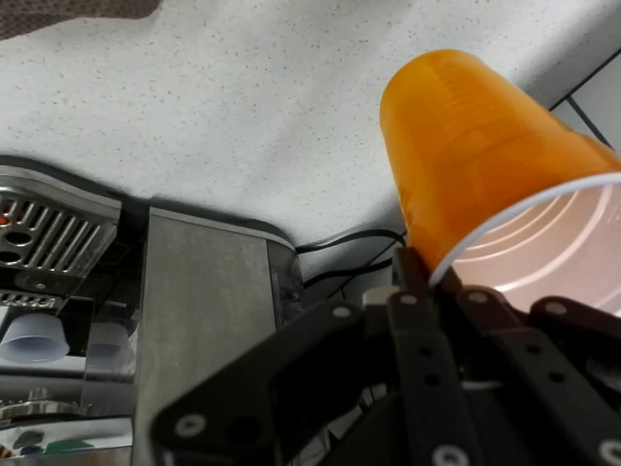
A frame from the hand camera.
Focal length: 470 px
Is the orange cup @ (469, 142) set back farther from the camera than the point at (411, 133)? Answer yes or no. no
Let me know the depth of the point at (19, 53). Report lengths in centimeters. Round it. 34 centimeters
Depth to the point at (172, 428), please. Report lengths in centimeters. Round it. 9 centimeters
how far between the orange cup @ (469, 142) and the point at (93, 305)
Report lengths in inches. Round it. 20 inches
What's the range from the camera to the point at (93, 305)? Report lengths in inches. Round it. 22 inches
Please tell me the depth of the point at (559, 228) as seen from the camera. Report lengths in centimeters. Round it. 19 centimeters
